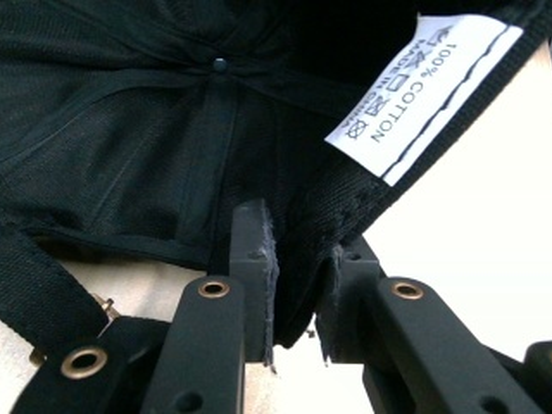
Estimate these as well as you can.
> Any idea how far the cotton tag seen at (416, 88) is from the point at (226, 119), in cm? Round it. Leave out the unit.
10
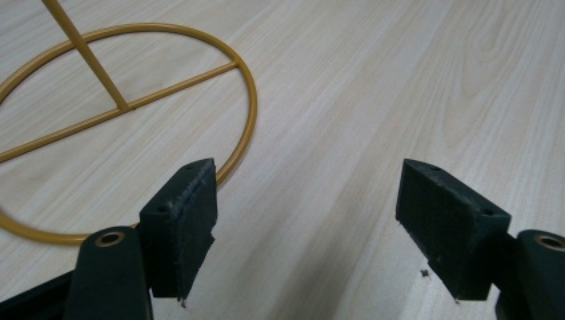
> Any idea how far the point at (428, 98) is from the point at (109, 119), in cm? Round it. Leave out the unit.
19
